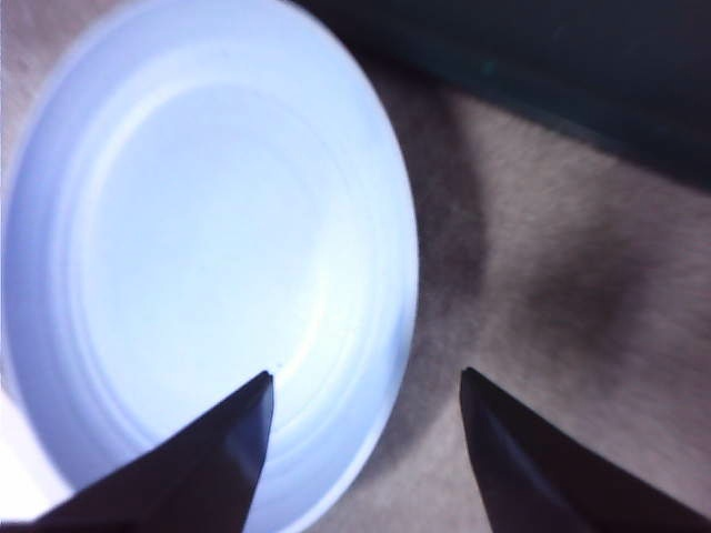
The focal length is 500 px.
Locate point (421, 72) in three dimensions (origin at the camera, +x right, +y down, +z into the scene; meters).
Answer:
(0.018, -0.060, 0.158)

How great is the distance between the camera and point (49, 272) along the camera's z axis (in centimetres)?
22.5

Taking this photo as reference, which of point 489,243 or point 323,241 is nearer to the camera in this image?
point 489,243

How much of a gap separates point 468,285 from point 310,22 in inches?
3.62

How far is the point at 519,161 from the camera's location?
146 millimetres

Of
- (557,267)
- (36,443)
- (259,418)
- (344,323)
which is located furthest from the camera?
(36,443)

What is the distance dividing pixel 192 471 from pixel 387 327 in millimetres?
84

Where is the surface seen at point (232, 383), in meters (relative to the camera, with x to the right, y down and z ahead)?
(-0.049, 0.045, 0.188)

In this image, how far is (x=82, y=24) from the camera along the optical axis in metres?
0.240

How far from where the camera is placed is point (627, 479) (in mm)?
74

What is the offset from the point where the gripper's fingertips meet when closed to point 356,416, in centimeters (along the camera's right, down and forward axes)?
(-0.4, 1.8, 3.3)

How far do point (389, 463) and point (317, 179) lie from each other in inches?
3.83

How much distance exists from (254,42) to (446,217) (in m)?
0.089

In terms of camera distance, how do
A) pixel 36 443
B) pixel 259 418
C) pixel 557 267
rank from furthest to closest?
pixel 36 443 → pixel 557 267 → pixel 259 418

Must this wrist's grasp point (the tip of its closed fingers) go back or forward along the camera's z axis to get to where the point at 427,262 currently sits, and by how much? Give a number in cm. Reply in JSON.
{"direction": "forward", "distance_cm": 3.5}

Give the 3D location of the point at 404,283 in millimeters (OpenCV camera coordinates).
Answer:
(12, 5, 145)

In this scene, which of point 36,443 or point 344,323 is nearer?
point 344,323

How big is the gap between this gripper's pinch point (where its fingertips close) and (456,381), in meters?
0.040

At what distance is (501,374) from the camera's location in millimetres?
146

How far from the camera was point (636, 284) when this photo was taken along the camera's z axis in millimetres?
131

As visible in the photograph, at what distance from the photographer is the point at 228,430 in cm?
9.1

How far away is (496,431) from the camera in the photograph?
0.093m

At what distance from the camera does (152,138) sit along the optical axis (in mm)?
209

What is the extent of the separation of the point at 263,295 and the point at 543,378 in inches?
3.88

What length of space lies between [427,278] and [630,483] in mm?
91

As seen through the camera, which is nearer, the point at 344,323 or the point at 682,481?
the point at 682,481

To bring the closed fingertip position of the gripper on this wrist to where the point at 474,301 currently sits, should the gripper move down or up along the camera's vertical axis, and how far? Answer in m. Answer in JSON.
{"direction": "up", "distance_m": 0.019}
